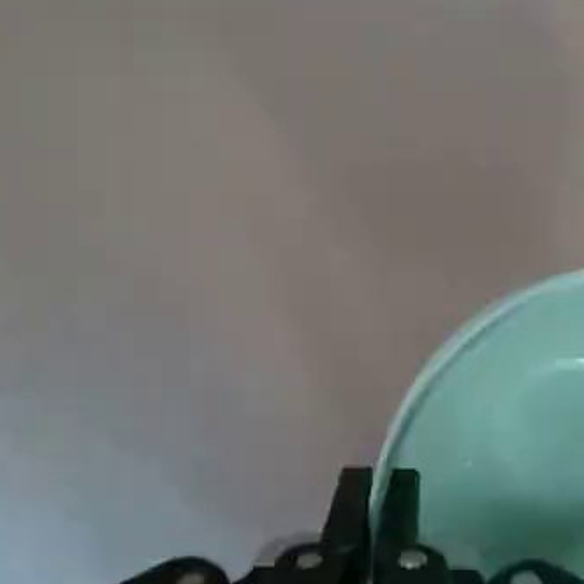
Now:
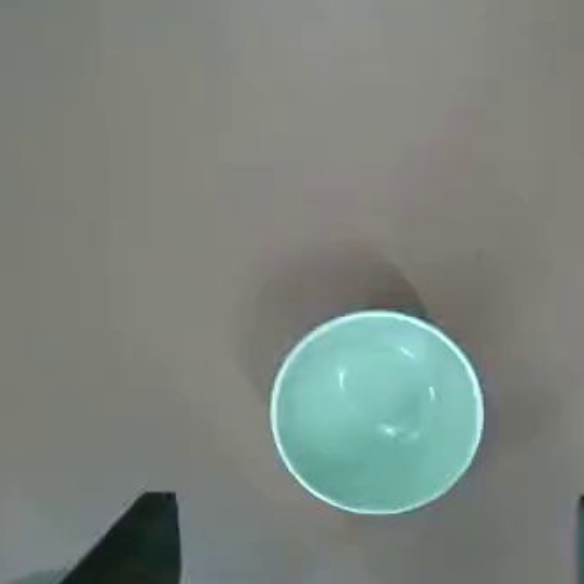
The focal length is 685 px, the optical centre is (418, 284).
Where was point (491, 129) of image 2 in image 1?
out of view
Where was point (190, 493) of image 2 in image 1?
[172, 381]
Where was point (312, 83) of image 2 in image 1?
out of view
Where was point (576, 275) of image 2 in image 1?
out of view
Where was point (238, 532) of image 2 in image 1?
[224, 448]
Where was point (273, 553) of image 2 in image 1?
[264, 486]
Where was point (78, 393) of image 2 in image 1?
[47, 206]
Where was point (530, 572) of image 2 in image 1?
out of view
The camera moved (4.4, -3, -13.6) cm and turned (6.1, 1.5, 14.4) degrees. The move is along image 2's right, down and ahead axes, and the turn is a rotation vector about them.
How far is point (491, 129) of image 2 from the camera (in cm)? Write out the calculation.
Match in image 1: out of view, so can't triangulate
Depth ≈ 41.6 cm
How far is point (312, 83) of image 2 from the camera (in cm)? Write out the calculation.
Match in image 1: out of view, so can't triangulate
Depth ≈ 40.9 cm
